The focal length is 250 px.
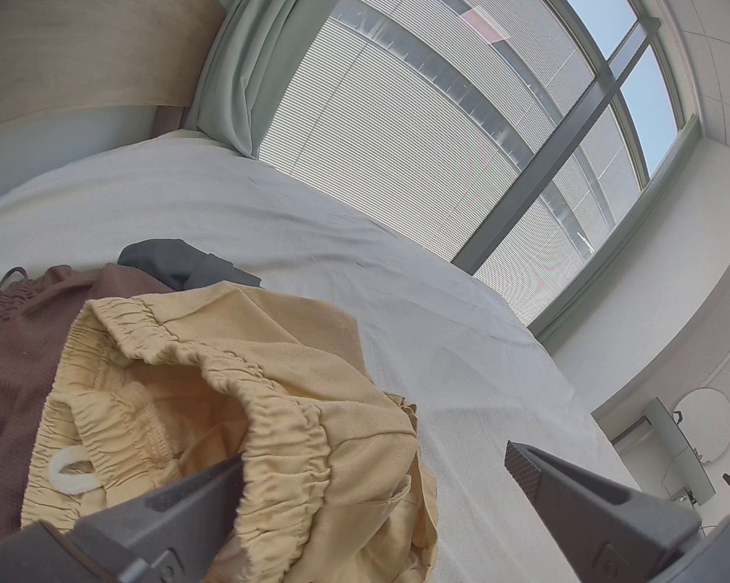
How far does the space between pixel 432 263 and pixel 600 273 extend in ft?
5.29

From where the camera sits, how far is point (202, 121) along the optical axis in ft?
2.42

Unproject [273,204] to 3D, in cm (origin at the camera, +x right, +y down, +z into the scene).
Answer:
(-22.8, -22.1, 60.5)

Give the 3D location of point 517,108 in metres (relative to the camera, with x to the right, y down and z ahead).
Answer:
(0.787, -1.014, 1.053)

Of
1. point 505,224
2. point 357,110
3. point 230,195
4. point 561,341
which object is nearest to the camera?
point 230,195

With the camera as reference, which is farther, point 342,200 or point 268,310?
point 342,200

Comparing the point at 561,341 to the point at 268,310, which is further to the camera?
the point at 561,341

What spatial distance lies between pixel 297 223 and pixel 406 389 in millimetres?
448

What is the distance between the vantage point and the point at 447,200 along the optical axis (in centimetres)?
131.2

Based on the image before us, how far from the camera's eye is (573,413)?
639mm

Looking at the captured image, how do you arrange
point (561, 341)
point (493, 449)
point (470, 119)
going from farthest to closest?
1. point (561, 341)
2. point (470, 119)
3. point (493, 449)

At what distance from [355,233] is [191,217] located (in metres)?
0.50

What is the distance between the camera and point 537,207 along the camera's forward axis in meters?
1.30

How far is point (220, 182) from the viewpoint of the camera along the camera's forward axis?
53.3cm

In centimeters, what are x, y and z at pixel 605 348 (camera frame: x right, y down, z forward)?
(180.7, 37.3, 136.6)

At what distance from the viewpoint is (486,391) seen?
43.9 cm

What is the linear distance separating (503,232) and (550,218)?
15.92 inches

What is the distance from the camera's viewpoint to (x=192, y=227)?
34.2cm

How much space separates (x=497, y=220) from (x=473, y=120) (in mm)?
581

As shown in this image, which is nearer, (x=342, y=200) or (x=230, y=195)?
(x=230, y=195)

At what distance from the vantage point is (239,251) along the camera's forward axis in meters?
0.36

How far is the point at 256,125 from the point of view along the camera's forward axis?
84.4cm

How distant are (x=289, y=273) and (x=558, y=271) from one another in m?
2.02
